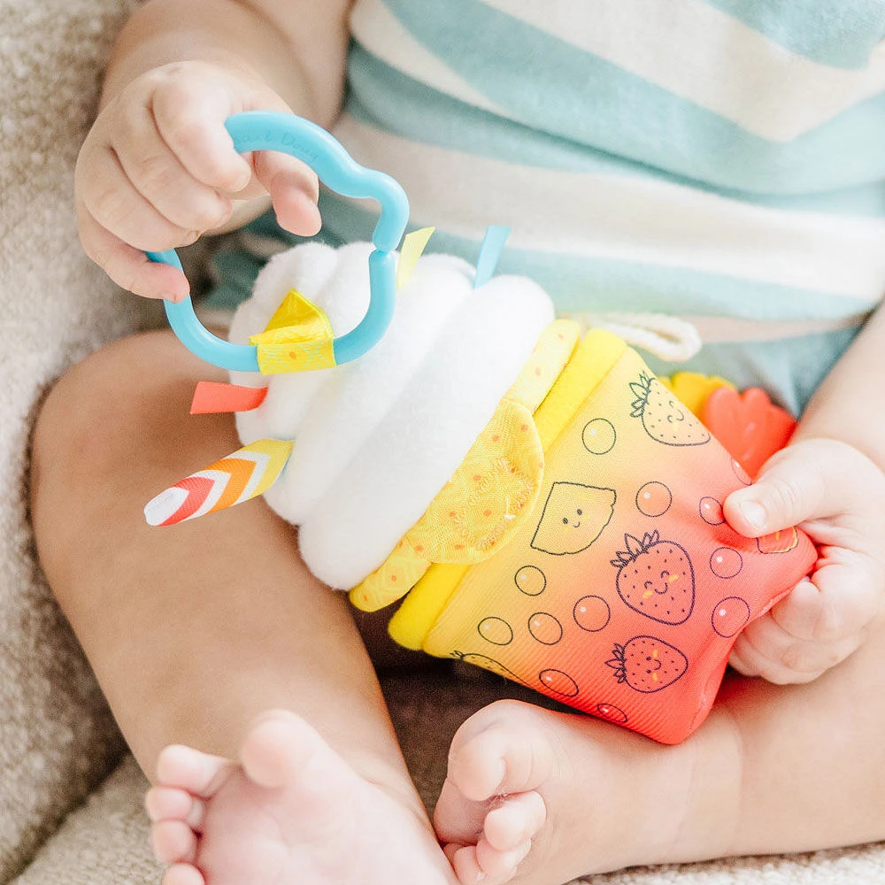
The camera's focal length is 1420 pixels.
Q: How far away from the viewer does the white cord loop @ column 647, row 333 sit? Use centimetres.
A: 44.7
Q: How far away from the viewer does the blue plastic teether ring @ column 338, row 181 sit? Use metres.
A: 0.340
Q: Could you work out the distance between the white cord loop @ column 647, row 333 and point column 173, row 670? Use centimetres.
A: 17.8
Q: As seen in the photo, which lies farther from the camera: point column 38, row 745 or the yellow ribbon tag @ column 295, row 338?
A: point column 38, row 745
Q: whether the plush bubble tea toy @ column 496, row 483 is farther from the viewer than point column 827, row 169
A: no
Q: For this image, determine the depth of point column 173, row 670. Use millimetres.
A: 391
